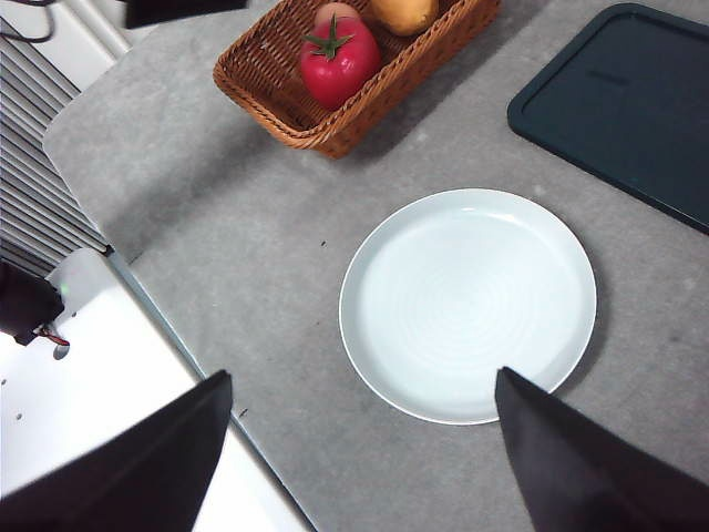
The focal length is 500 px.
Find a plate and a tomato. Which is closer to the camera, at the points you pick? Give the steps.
Plate: at (468, 305), depth ≈ 37.8 cm
Tomato: at (338, 58), depth ≈ 46.7 cm
Compare the depths: 37.8 < 46.7
Answer: plate
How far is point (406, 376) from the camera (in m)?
0.369
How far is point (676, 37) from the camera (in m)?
0.422
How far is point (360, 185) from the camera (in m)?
0.471
